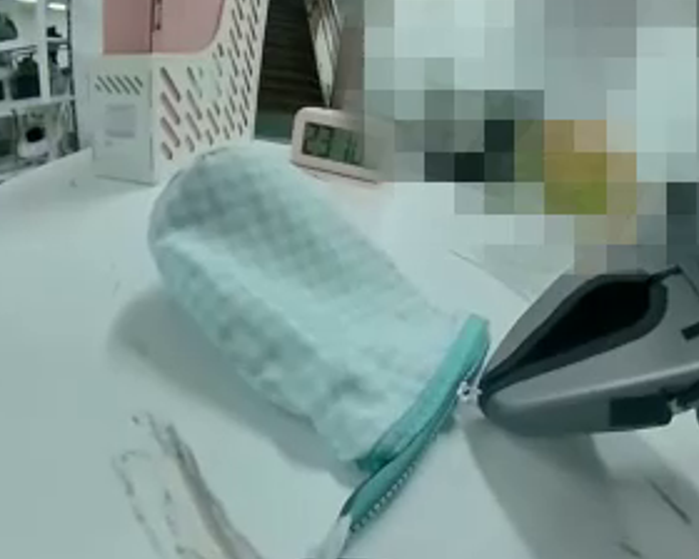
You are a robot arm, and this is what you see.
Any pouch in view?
Yes
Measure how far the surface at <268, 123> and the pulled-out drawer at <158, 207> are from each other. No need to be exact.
I don't see the pulled-out drawer anywhere in the frame.
